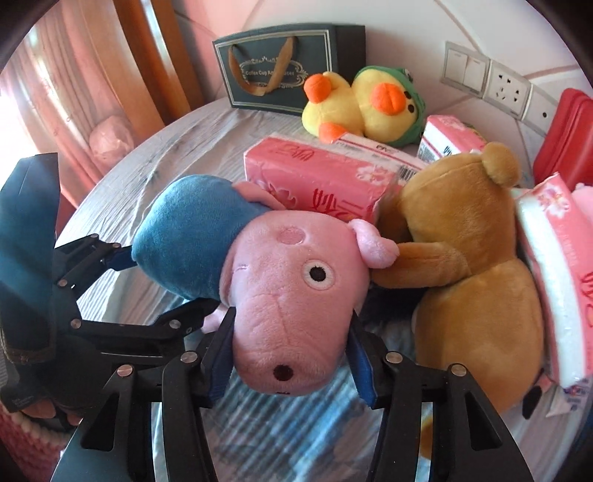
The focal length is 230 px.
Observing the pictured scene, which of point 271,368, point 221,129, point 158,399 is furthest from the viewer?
point 221,129

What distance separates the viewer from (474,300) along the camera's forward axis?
8.4cm

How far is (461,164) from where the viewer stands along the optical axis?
3.70 inches

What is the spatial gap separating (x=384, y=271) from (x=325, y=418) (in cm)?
12.0

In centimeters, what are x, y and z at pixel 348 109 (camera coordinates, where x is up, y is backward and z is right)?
(18.3, -24.5, 7.2)

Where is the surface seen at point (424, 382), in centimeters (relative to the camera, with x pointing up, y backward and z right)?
(-4.7, -6.3, 4.8)

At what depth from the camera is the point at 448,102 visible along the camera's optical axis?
0.862 feet

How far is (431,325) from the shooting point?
0.10m

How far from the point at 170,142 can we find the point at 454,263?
20.53 inches

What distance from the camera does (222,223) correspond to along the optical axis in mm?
122

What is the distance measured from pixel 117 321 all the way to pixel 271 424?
0.668ft

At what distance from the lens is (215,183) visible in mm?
132

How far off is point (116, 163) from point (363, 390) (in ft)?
4.37

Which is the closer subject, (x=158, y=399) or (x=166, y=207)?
(x=158, y=399)

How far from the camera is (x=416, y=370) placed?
6.5 centimetres

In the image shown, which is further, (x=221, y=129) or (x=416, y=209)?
(x=221, y=129)

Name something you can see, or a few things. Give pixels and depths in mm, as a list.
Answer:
- bear (470, 260): 94 mm

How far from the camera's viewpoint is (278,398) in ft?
0.50
